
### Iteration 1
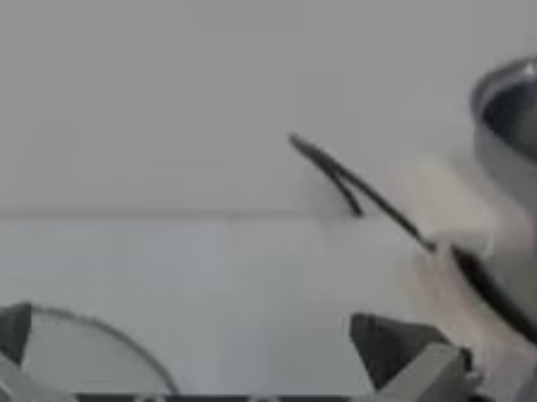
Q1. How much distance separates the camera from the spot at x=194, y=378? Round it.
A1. 55cm.

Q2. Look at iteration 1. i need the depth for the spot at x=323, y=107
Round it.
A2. 72cm.


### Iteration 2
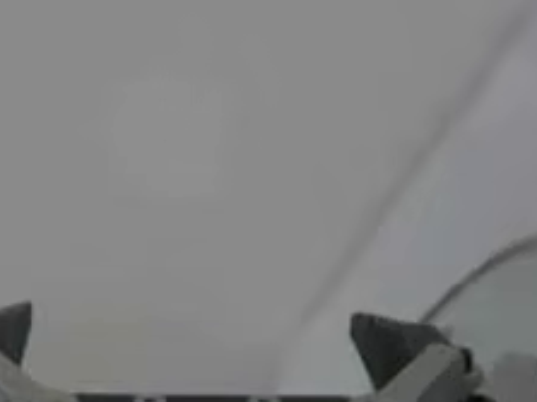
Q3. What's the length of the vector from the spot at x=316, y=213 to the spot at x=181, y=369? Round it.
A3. 19cm.


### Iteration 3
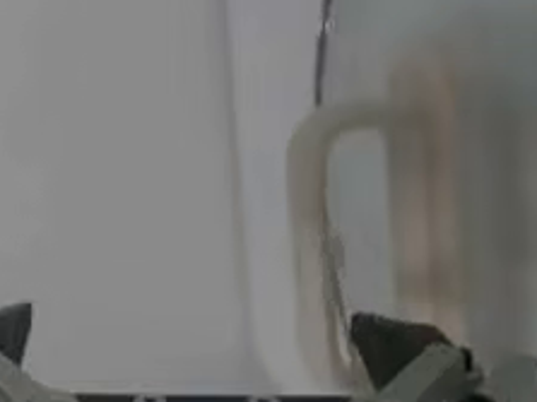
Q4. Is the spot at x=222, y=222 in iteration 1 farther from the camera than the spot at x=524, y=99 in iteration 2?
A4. Yes.

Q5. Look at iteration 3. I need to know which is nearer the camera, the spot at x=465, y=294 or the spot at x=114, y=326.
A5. The spot at x=465, y=294.

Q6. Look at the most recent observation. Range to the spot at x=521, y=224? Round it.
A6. 24cm.

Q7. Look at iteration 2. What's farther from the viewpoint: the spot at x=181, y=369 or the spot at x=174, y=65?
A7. The spot at x=181, y=369.

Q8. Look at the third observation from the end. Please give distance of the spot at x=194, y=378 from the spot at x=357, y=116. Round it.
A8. 29cm.

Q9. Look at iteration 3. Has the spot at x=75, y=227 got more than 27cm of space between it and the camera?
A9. Yes.

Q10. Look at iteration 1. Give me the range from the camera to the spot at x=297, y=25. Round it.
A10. 69cm.

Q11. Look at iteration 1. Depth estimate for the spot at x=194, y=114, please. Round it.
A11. 71cm.

